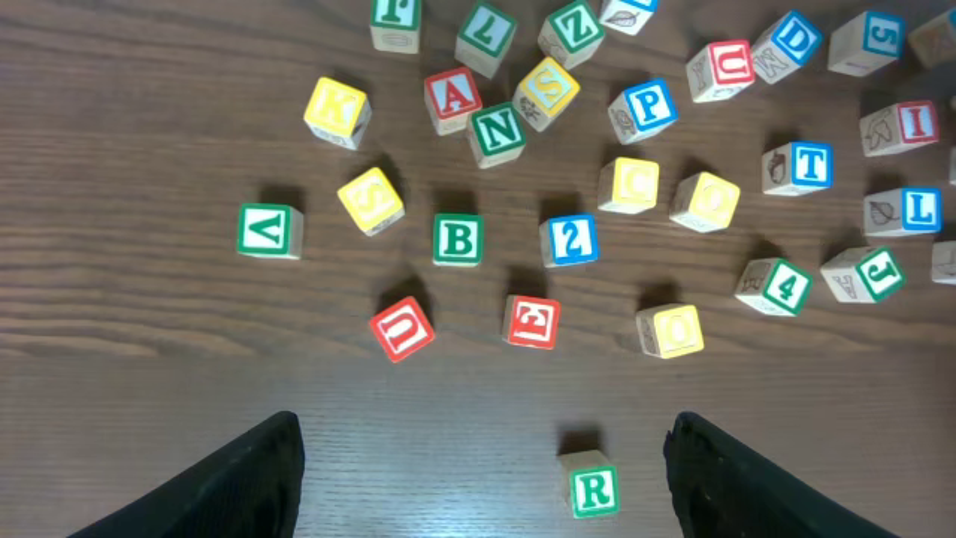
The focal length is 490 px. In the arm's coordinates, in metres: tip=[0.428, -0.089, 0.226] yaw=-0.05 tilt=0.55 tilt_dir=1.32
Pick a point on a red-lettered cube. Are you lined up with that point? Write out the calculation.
Red-lettered cube: at (404, 329)
Going straight down, the gripper lands at: (435, 348)
Offset right in the image ~ -0.021 m
Offset up in the image ~ 0.014 m
Image right, in the arm's axes = (cos(yaw), sin(yaw)) = (cos(-0.05), sin(-0.05)) = (0.999, -0.050)
Image up, in the arm's axes = (-sin(yaw), cos(yaw)) = (0.050, 0.999)
Move = offset right * image right + offset up * image up = -0.021 * (0.999, -0.050) + 0.014 * (0.050, 0.999) = (-0.020, 0.015) m
New position = tip + move = (0.428, -0.089) + (-0.020, 0.015) = (0.408, -0.074) m
Distance to move = sqrt((-0.020)**2 + 0.015**2) = 0.025 m
Lined up (within 0.02 m)? 0.025 >= 0.02, so no
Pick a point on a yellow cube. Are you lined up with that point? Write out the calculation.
Yellow cube: at (369, 199)
Going straight down, the gripper lands at: (435, 348)
Offset right in the image ~ -0.044 m
Offset up in the image ~ 0.093 m
Image right, in the arm's axes = (cos(yaw), sin(yaw)) = (cos(-0.05), sin(-0.05)) = (0.999, -0.050)
Image up, in the arm's axes = (-sin(yaw), cos(yaw)) = (0.050, 0.999)
Move = offset right * image right + offset up * image up = -0.044 * (0.999, -0.050) + 0.093 * (0.050, 0.999) = (-0.039, 0.095) m
New position = tip + move = (0.428, -0.089) + (-0.039, 0.095) = (0.389, 0.006) m
Distance to move = sqrt((-0.039)**2 + 0.095**2) = 0.103 m
Lined up (within 0.02 m)? 0.103 >= 0.02, so no
